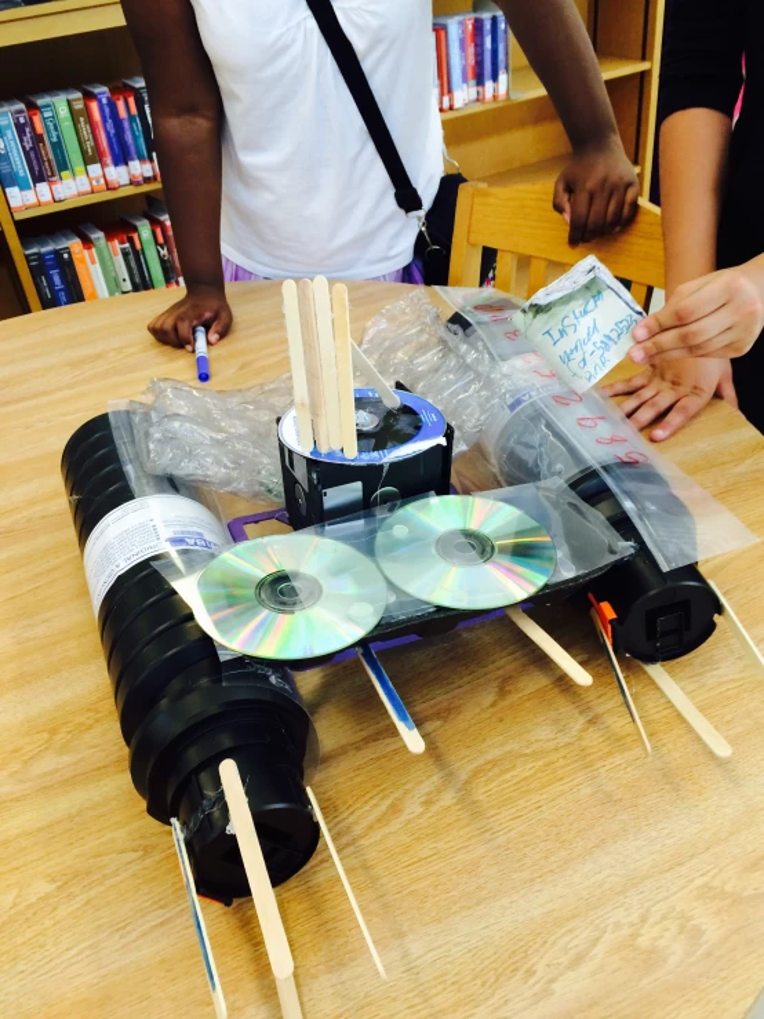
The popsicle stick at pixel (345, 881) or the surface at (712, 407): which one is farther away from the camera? The surface at (712, 407) sits farther back.
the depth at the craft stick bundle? About 759mm from the camera.
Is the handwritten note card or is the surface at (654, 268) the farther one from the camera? The surface at (654, 268) sits farther back.
